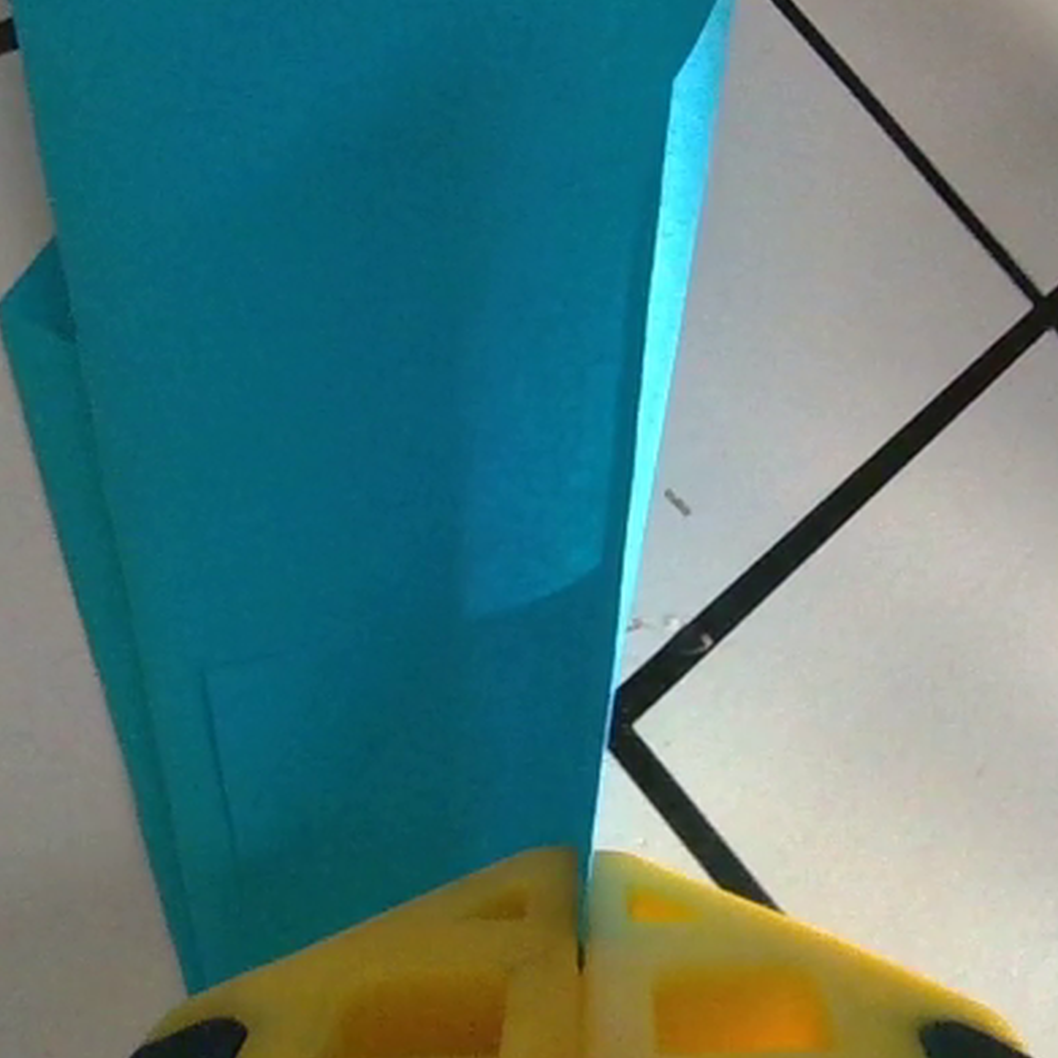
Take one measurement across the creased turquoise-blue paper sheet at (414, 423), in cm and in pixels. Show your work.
True size ≈ 6.6 cm
Endpoints: (28, 423), (657, 423)
Size in pixels = 657 − 28 = 629 px
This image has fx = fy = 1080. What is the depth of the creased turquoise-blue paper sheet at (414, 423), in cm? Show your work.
Distance from the camera = focal length × true size ÷ size in pixels = 1080 × 6.6 ÷ 629 = 11.3 cm
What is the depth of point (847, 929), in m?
0.116
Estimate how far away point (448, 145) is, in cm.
12.3
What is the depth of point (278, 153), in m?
0.117
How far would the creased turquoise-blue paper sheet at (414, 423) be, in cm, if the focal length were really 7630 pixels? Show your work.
Distance from the camera = focal length × true size ÷ size in pixels = 7630 × 6.6 ÷ 629 = 80.1 cm
